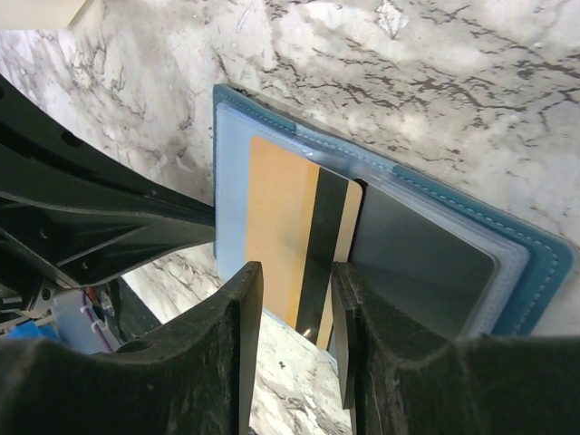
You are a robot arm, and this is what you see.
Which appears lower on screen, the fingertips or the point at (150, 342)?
the point at (150, 342)
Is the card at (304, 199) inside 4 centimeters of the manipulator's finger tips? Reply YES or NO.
YES
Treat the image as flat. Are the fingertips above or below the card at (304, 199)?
below
